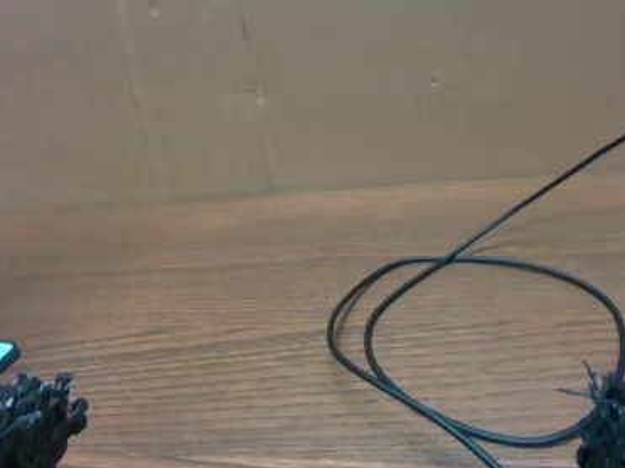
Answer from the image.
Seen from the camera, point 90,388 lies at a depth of 0.39 meters.
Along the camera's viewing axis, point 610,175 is 0.55 meters out.
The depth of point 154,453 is 0.33 meters.
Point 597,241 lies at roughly 0.45 meters from the camera.
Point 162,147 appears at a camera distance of 0.63 meters.
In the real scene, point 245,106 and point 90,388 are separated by 0.33 meters, point to point.
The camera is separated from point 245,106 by 0.60 meters.
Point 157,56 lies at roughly 0.59 meters from the camera.
